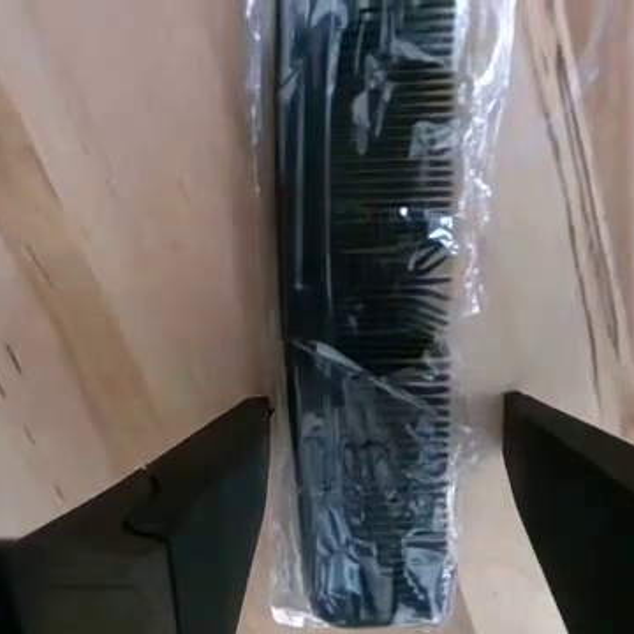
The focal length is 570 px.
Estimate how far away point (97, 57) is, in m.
0.086
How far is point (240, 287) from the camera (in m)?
0.097
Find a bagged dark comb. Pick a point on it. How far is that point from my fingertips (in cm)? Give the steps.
Where the fingertips would meet: at (396, 415), depth ≈ 10.9 cm
Bagged dark comb: at (368, 81), depth ≈ 8.4 cm
Forward = object depth - fingertip depth = 8.4 - 10.9 = -2.5 cm
Right of the fingertips ≈ -0.6 cm
Down from the fingertips ≈ -5.3 cm
Total distance = √(forward² + right² + down²) = √((-2.5)² + (-0.6)² + (-5.3)²) = 5.9 cm
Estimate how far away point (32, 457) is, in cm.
11.0
